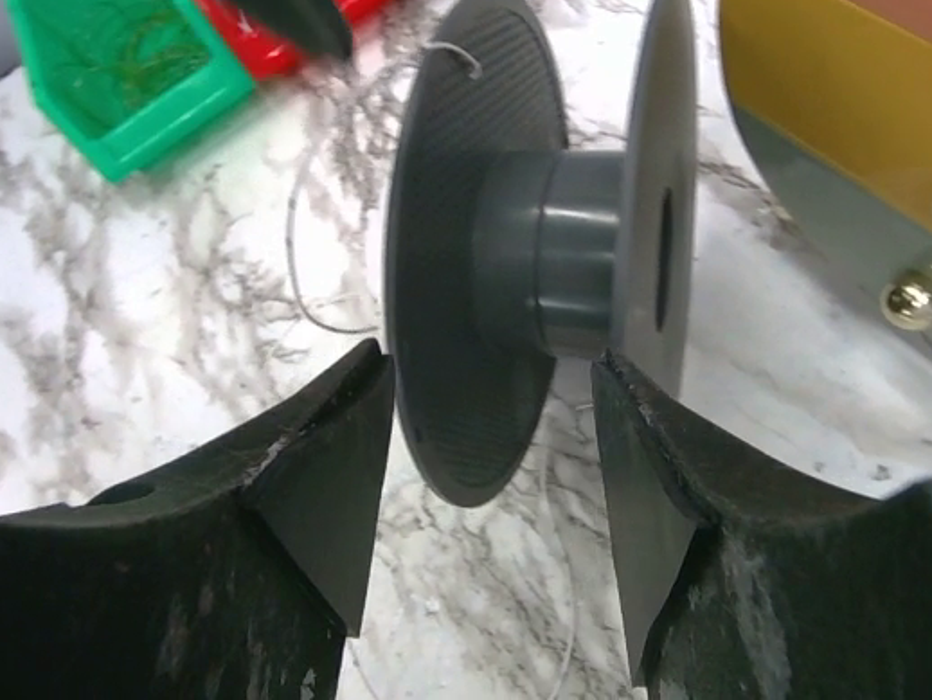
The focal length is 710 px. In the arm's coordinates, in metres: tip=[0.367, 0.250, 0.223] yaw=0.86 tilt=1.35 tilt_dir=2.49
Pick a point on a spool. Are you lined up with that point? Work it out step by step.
Spool: at (537, 251)
Going straight down, the gripper lands at: (612, 513)
Offset right in the image ≈ -0.001 m
Offset up in the image ≈ 0.060 m
Image right, in the arm's axes = (cos(yaw), sin(yaw)) = (cos(0.86), sin(0.86)) = (0.652, 0.758)
Image up, in the arm's axes = (-sin(yaw), cos(yaw)) = (-0.758, 0.652)
Move = offset right · image right + offset up · image up = -0.001 · (0.652, 0.758) + 0.060 · (-0.758, 0.652) = (-0.046, 0.038) m
New position = tip + move = (0.367, 0.250) + (-0.046, 0.038) = (0.321, 0.288) m
Distance to move = √((-0.046)² + 0.038²) = 0.060 m
Lined up (within 0.02 m)? 0.060 ≥ 0.02, so no
